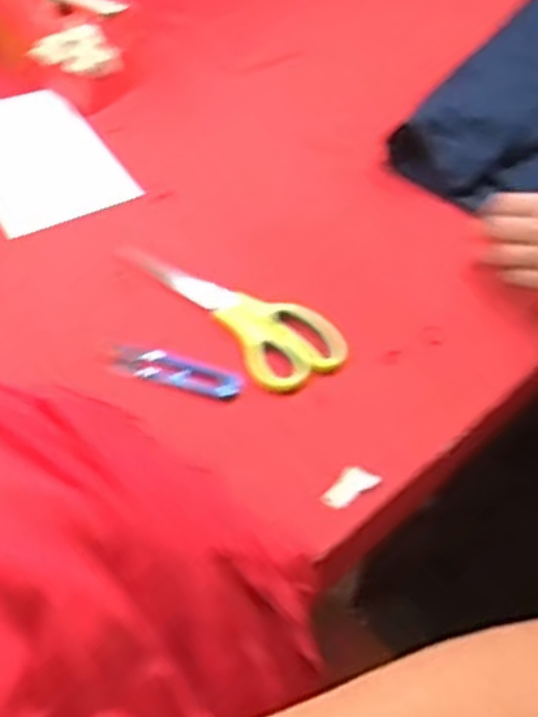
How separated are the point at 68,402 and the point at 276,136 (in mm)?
447

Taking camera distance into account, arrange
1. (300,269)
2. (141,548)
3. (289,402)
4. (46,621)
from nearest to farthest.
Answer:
(46,621), (141,548), (289,402), (300,269)

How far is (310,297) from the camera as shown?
74.1cm

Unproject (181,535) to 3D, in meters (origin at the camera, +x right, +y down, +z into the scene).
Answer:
(-0.048, 0.093, 0.525)

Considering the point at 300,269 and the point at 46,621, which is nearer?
the point at 46,621

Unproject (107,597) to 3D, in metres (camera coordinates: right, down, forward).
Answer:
(-0.078, 0.113, 0.469)

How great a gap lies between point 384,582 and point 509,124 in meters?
0.678

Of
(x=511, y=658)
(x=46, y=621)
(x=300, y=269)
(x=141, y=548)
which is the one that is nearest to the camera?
(x=511, y=658)

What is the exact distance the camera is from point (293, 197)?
0.818 meters

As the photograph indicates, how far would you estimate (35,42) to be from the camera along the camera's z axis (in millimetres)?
833

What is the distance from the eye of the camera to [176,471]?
0.559 metres

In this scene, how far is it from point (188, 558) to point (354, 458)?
188 millimetres

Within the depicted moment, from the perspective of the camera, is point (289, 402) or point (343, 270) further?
point (343, 270)

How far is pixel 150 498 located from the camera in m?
0.519

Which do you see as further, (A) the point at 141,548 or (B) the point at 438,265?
(B) the point at 438,265

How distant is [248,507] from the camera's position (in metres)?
0.594

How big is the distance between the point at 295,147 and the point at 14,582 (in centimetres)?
55.6

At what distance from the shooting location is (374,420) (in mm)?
699

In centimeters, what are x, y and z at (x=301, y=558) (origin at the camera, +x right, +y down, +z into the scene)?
(1.8, 11.8, 60.2)

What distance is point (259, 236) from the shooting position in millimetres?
780

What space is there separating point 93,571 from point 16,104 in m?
0.529

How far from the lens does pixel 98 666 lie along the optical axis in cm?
46.0

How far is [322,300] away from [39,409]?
303 mm
